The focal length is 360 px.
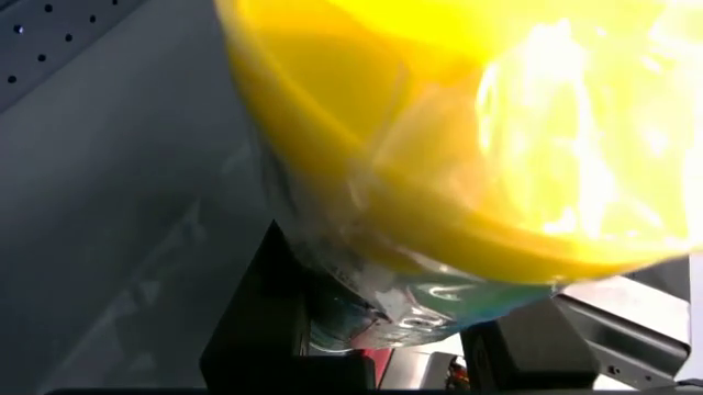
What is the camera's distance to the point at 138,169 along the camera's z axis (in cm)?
24.0

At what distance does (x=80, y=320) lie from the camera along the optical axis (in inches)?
7.89

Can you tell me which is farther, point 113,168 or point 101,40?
point 101,40

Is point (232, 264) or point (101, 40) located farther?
point (101, 40)

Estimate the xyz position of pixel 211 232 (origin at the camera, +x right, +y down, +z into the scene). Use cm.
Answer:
(-9.0, 1.8, 23.0)

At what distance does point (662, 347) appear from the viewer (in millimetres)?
375

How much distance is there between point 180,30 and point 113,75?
6.8 cm

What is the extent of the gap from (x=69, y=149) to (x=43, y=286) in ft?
0.301

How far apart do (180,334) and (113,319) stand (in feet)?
0.127

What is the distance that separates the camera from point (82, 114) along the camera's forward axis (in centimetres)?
25.2

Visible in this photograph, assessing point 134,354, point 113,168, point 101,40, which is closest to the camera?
point 134,354

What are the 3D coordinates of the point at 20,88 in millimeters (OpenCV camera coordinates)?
(-236, -83, 254)

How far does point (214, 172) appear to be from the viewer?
247mm

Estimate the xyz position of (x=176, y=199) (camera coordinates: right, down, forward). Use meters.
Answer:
(-0.115, -0.004, 0.235)

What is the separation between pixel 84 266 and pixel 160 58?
0.169 m

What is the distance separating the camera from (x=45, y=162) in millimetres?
233

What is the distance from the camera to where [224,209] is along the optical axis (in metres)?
0.237

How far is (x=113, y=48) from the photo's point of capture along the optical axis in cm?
28.3

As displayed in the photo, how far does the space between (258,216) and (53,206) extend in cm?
12.7

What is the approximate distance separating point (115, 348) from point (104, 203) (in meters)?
0.090

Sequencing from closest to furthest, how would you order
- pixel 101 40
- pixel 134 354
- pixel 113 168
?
1. pixel 134 354
2. pixel 113 168
3. pixel 101 40

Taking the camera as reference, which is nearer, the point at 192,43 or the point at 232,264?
the point at 232,264

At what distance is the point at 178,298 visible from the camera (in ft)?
0.695
